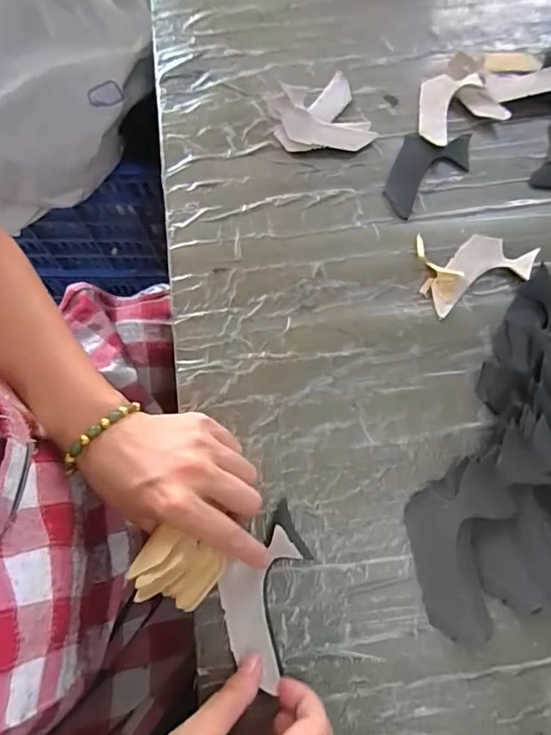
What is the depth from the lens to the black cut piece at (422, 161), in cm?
45.7
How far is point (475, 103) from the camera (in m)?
0.477
